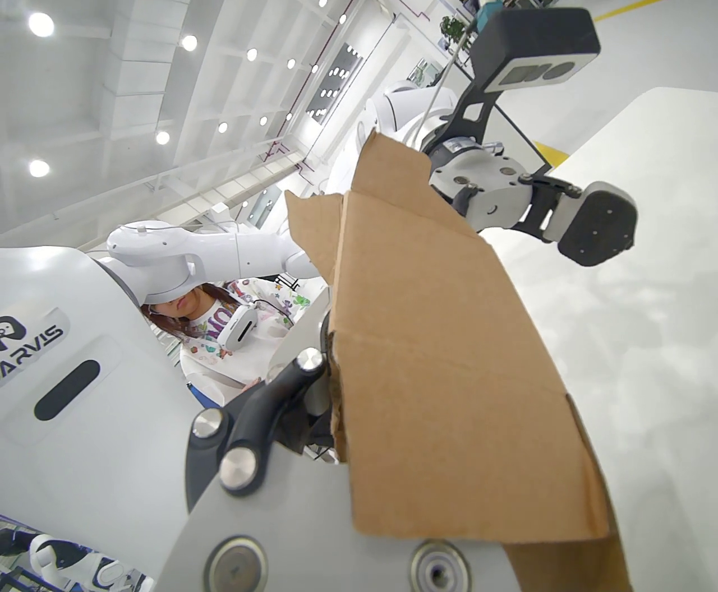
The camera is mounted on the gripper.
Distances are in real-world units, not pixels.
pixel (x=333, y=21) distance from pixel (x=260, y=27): 2.1 m.
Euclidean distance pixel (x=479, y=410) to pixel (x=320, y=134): 7.2 m.
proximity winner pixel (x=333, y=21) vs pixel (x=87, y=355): Pixel (x=87, y=355).
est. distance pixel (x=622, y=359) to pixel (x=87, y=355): 0.5 m.
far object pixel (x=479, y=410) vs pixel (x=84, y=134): Pixel (x=84, y=134).
